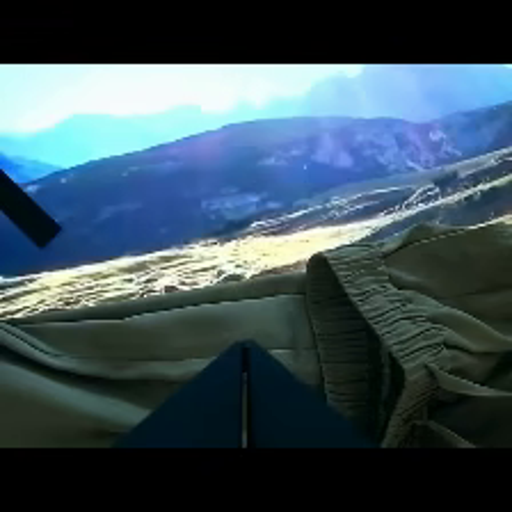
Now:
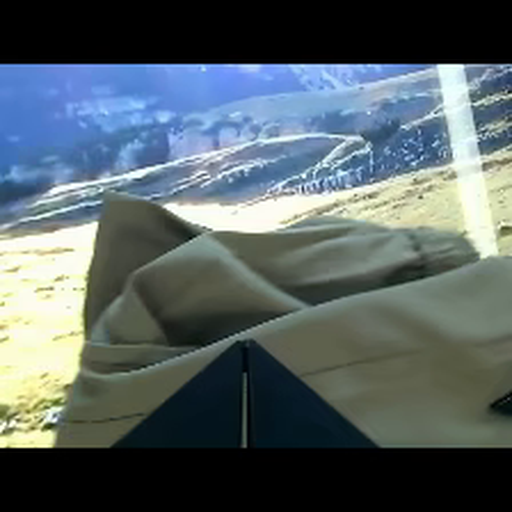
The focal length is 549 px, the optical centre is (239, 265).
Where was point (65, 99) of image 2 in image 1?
[198, 198]
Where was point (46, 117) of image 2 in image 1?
[184, 212]
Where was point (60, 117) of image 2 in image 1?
[195, 212]
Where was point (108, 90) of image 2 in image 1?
[231, 188]
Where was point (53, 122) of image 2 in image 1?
[189, 216]
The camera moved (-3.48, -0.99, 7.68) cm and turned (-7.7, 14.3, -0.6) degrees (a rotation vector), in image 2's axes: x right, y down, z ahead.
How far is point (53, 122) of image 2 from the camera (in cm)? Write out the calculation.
Same point in image 1: (189, 216)
Lens distortion: small
With the camera's turn undone = (189, 216) rotated by (7.7, -14.3, 0.6) degrees = (43, 134)
Shift in y = 134 − 122 = 12 px
Pixels from centre = 134 − 265 = -131 px
Depth = (focal length × move down − pixels from centre × move ahead) ÷ shift = (549 × (-0.99) − (-131) × 7.68) ÷ 12 = (-543.51 − (-1006.08)) ÷ 12 = 462.57 ÷ 12 = 38.5 cm
